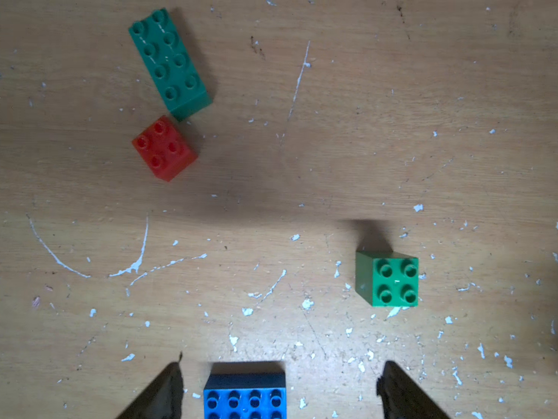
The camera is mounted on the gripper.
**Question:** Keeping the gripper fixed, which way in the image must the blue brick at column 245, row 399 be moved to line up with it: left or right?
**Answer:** right

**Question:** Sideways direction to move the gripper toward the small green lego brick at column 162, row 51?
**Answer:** left

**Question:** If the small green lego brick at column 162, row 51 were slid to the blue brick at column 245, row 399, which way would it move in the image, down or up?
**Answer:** down

